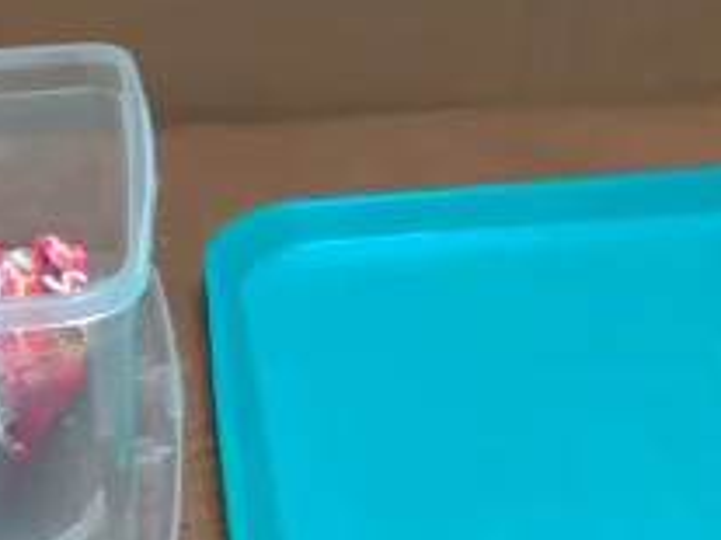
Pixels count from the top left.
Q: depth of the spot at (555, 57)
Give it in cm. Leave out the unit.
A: 63
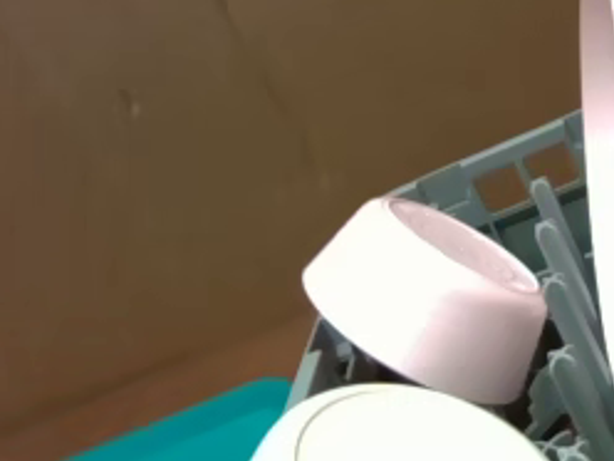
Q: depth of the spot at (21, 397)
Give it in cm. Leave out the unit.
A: 78
